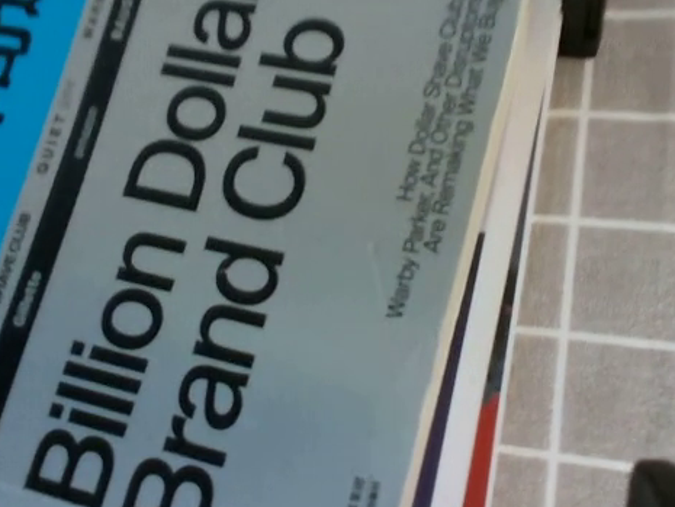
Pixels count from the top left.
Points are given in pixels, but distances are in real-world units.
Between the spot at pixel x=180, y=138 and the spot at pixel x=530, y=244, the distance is 0.129 metres.
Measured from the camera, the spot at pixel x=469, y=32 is 0.236 metres away.
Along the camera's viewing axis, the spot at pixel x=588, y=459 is 0.284 metres out.
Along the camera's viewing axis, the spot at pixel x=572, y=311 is 0.297 metres out.
